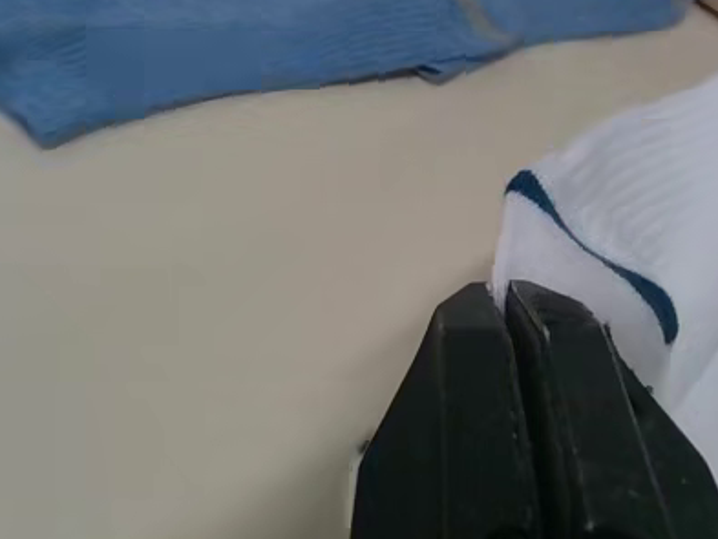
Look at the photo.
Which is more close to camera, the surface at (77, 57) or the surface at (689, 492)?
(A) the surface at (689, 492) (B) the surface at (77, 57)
A
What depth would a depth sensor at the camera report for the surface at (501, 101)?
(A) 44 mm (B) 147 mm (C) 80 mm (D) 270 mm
D
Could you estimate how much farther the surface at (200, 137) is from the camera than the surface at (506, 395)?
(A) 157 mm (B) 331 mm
A
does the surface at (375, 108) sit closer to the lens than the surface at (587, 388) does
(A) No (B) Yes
A
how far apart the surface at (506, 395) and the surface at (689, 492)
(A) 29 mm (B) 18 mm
B
